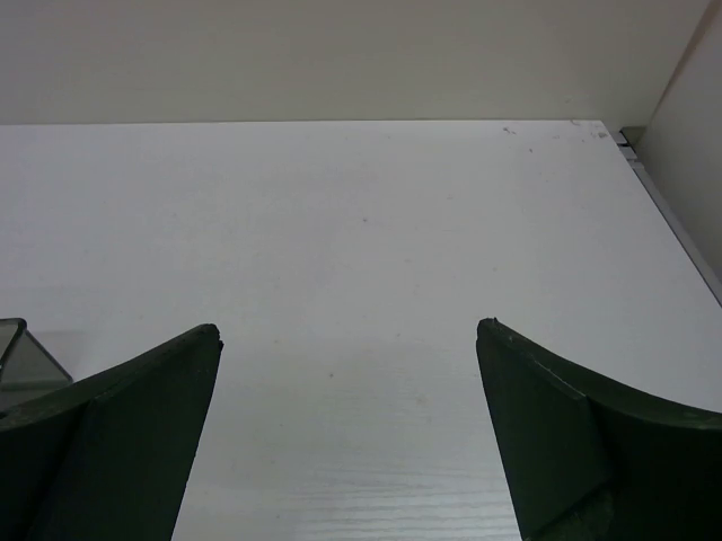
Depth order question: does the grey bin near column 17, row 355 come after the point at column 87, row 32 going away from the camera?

No.

